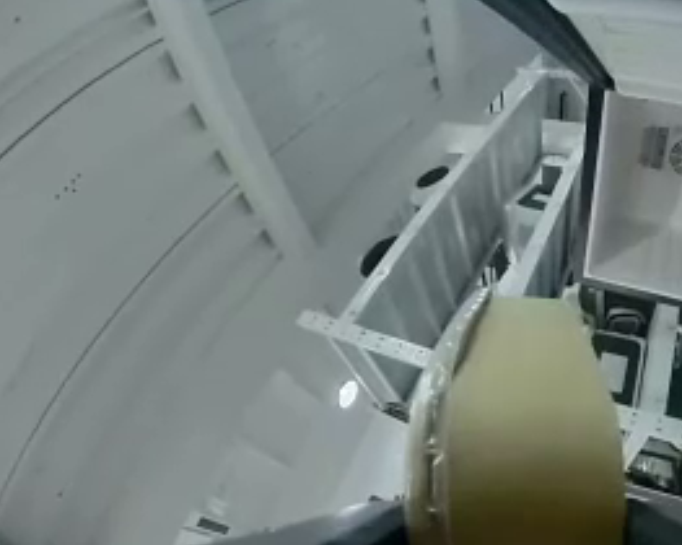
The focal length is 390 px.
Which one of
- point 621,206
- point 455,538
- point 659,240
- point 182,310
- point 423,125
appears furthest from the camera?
point 423,125

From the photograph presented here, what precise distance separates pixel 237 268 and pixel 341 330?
45.40 inches

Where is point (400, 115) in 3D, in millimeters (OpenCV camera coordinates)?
(372, -1139, 2814)

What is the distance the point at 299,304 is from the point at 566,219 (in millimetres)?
1614

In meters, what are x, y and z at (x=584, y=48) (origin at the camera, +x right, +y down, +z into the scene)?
(0.160, -0.174, 0.231)

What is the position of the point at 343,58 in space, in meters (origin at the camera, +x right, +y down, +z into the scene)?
(-0.057, -1.247, 2.292)

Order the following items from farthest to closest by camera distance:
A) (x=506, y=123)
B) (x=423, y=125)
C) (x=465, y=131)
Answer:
1. (x=423, y=125)
2. (x=465, y=131)
3. (x=506, y=123)

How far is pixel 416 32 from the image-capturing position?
2.687m

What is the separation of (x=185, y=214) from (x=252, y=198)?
1.087ft

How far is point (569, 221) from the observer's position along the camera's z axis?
1.459m

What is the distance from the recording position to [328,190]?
2.458 meters

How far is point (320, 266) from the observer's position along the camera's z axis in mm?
2507

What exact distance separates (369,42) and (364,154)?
70.5cm

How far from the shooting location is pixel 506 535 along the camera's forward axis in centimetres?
6.7

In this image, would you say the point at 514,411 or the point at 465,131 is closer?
the point at 514,411

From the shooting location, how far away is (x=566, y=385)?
80 millimetres

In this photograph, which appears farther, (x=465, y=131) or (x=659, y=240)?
(x=465, y=131)

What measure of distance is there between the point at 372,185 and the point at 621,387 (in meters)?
2.207

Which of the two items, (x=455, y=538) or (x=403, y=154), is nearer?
(x=455, y=538)

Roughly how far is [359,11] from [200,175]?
53.24 inches

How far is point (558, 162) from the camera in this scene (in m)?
2.166

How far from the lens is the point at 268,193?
1.956 metres

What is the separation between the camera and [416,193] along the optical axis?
1.857 metres
